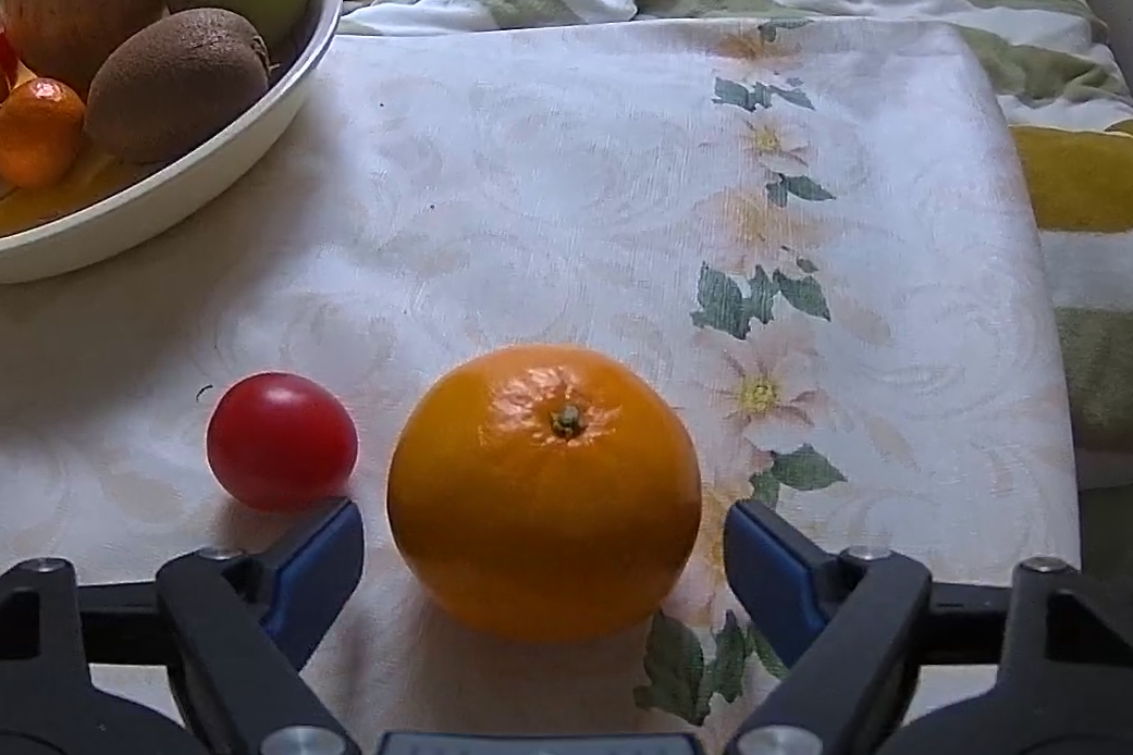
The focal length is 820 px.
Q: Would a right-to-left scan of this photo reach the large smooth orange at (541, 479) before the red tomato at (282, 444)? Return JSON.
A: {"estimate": "yes"}
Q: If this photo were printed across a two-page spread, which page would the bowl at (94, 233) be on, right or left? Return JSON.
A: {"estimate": "left"}
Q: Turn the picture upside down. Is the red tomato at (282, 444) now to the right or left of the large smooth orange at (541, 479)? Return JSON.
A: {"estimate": "right"}
